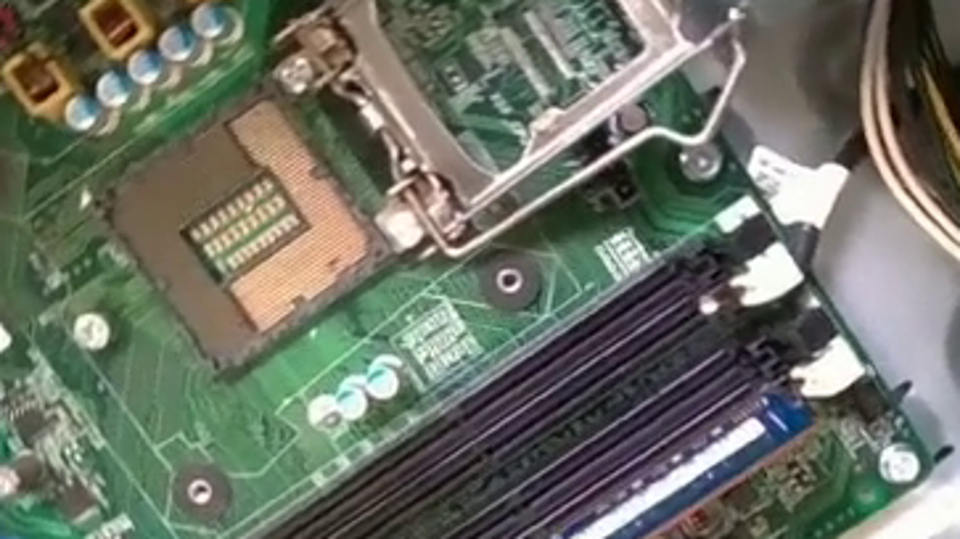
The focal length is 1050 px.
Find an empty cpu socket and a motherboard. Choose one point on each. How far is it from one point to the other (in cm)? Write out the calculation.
Empty cpu socket: pixel (255, 217), depth ≈ 20.3 cm
Motherboard: pixel (146, 424), depth ≈ 20.8 cm
Gap in the image plane ≈ 4.7 cm
Depth gap = 20.8 - 20.3 = 0.5 cm
Straight-line distance = √(gap in the image plane² + depth gap²) = √(4.7² + 0.5²) = 4.7 cm
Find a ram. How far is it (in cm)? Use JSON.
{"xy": [567, 527], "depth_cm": 20.3}
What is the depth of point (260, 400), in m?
0.208
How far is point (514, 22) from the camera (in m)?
0.199
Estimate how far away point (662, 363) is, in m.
0.201
